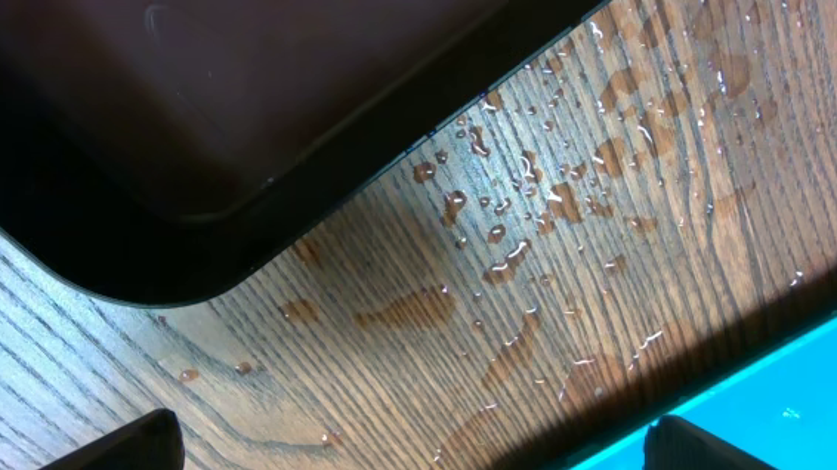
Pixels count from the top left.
(1) Horizontally speaking, is the dark tray at (x=142, y=259) right of the tool tip?
Solution: no
(2) camera image wise should i go up or down to be aiming at the dark tray at (x=142, y=259)
Solution: up
(3) What's the forward offset of the dark tray at (x=142, y=259) from the fingertips along the tool axis?
Solution: 26 mm
